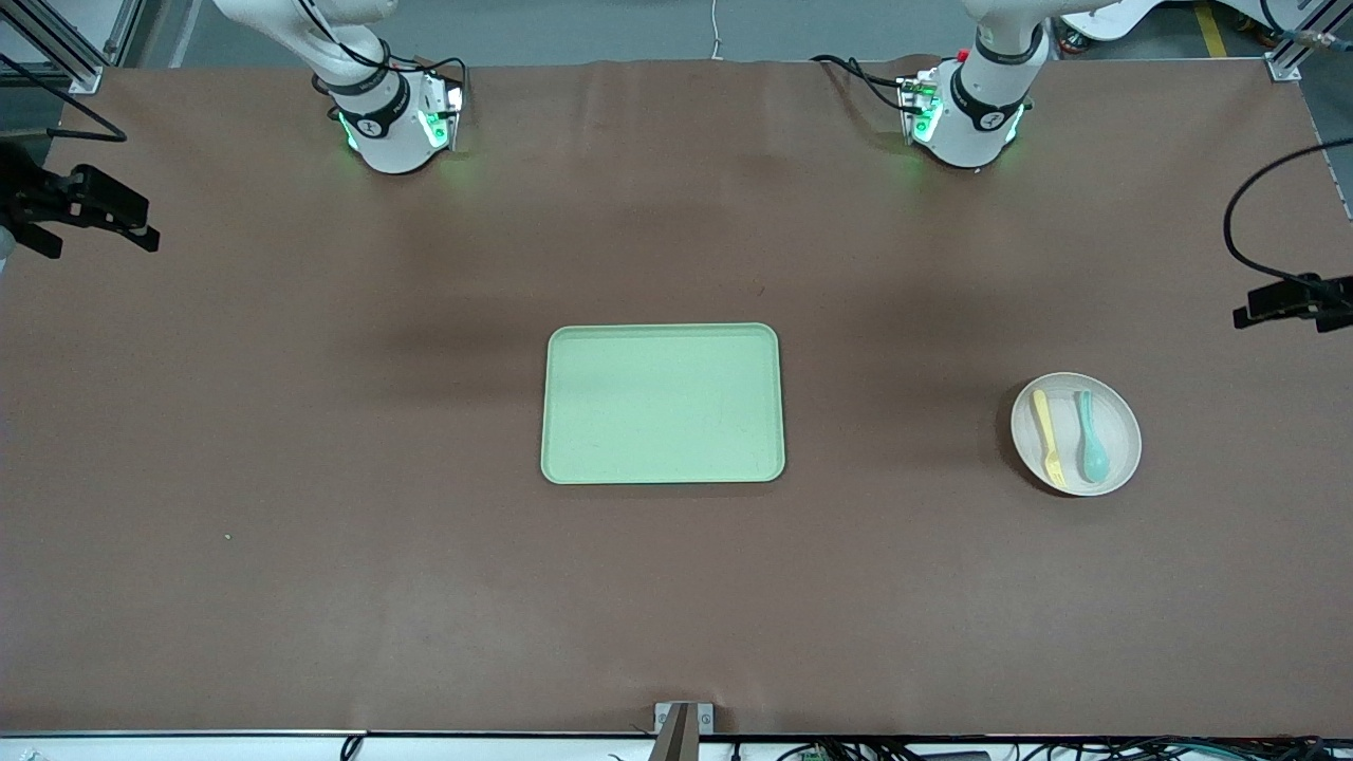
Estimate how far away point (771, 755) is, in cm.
96.3
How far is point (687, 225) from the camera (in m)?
1.250
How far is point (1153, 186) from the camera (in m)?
1.274
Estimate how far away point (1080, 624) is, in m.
1.005
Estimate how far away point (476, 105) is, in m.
1.362
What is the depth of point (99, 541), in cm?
106.7
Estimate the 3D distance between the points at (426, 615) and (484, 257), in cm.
60.8
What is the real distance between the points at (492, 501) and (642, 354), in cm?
33.6
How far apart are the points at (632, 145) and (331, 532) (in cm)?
84.5
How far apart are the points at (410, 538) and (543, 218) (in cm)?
59.5
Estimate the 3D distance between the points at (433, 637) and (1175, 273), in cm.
135.4
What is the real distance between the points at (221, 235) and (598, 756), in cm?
110.2
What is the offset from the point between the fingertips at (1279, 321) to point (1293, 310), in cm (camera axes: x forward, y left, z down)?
-6.3, 4.1, -0.6
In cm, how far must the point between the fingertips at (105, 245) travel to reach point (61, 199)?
11.0
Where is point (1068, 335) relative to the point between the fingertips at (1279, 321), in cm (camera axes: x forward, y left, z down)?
43.2, -2.0, -1.4
